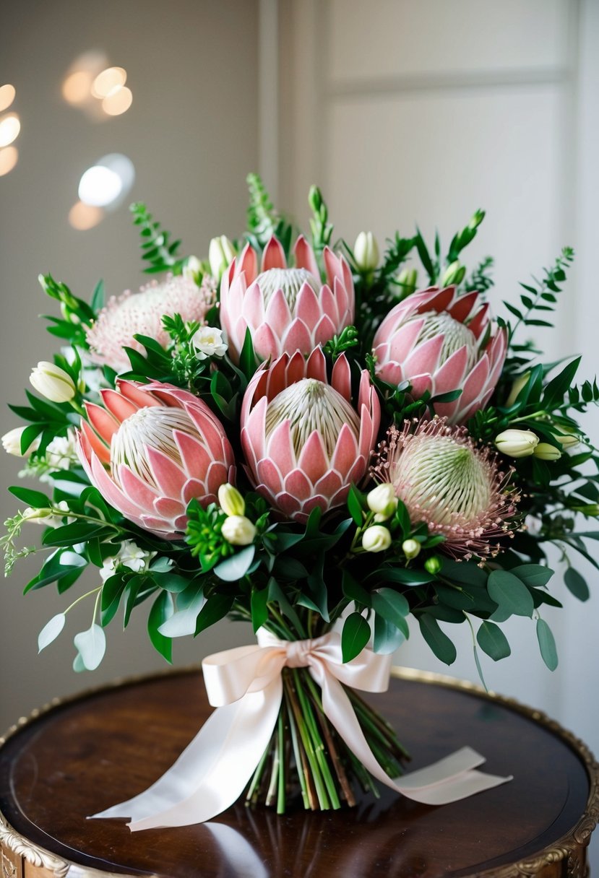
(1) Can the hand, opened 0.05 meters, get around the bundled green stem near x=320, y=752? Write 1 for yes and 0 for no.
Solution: 0
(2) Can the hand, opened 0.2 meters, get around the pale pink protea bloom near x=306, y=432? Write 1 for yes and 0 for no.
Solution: 1
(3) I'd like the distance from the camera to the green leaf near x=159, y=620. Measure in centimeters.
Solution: That's 97.5 centimeters.
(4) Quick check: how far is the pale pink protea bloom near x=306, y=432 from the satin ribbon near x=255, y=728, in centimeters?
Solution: approx 28.7 centimeters
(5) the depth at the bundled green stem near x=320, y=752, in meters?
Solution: 1.063 meters from the camera.
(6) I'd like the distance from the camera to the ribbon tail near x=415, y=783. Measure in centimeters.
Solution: The camera is 111.7 centimeters from the ribbon tail near x=415, y=783.
